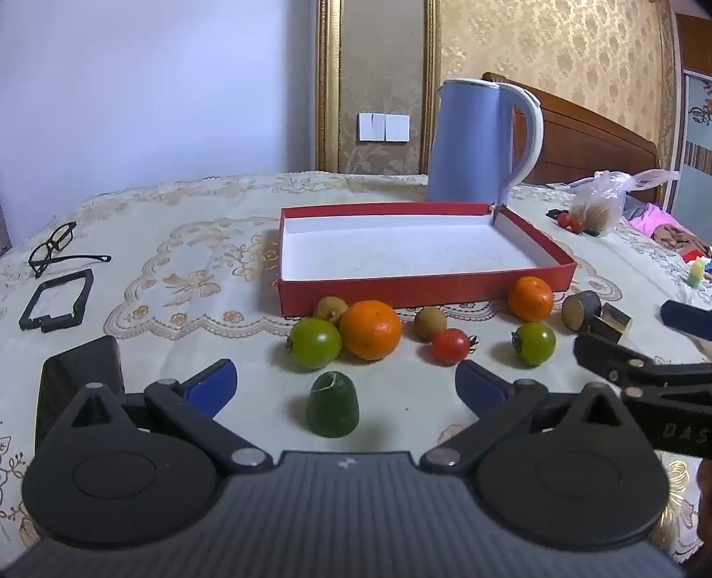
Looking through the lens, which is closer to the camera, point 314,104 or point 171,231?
point 171,231

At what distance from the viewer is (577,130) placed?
1.131 metres

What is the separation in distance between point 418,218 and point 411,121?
69.0cm

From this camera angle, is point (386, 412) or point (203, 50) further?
point (203, 50)

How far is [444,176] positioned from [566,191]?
38.02 inches

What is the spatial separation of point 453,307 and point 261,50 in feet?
3.167

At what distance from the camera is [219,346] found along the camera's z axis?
0.237 m

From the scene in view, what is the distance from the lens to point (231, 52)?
78.8 centimetres

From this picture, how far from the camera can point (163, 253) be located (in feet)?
1.233

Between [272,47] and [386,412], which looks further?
[272,47]

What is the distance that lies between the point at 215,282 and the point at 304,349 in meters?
0.154

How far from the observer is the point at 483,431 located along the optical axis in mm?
68

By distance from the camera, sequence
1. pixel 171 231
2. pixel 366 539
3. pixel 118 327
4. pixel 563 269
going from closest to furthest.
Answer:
1. pixel 366 539
2. pixel 118 327
3. pixel 563 269
4. pixel 171 231

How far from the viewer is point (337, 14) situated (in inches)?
28.65

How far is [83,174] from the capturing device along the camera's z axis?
2.608 feet

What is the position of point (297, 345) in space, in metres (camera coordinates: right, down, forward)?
(-0.032, 0.042, 0.212)

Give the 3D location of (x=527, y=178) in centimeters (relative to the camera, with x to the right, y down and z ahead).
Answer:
(69.9, -39.6, 109.7)

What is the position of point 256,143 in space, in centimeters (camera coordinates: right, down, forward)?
(-28.0, -43.5, 95.7)

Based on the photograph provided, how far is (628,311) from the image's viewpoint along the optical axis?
27.7 centimetres

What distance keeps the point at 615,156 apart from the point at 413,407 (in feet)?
6.370

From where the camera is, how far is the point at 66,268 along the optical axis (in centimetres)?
33.8

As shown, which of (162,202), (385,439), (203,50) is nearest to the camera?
(385,439)

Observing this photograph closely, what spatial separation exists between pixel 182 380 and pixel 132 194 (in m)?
0.656
